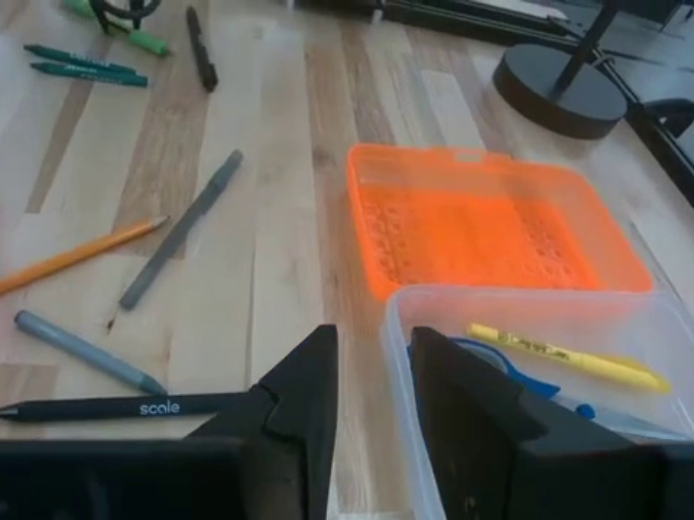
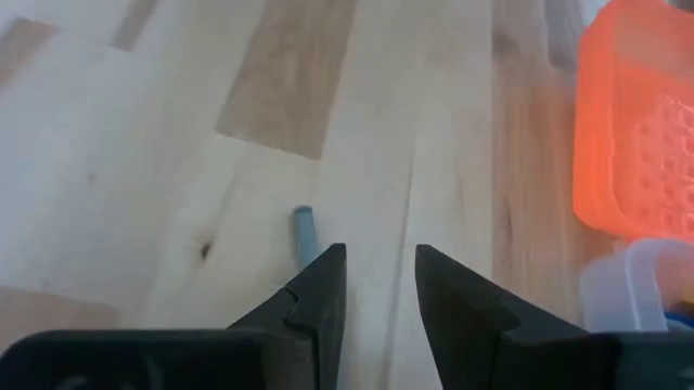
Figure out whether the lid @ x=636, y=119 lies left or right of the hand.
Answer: right
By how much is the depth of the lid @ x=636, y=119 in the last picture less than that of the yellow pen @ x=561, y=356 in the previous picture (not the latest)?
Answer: 0.087 m
